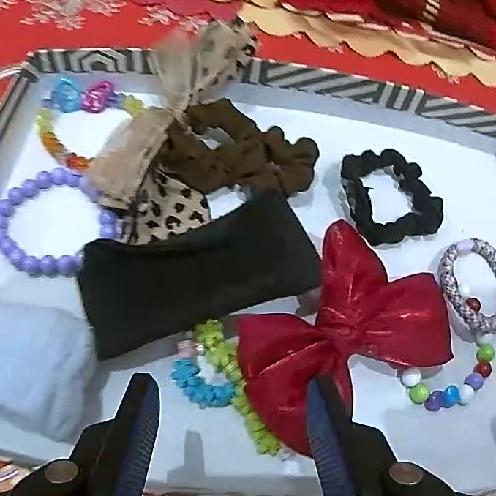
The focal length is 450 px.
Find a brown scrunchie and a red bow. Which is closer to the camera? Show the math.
Brown scrunchie: pixel (257, 159), depth: about 22.7 cm
Red bow: pixel (372, 317), depth: about 19.1 cm
Comparison: 19.1 < 22.7
Answer: red bow
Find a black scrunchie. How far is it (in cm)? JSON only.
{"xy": [424, 218], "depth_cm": 23.6}
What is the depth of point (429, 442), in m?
0.196
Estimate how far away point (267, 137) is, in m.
0.228
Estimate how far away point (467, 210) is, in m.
0.253
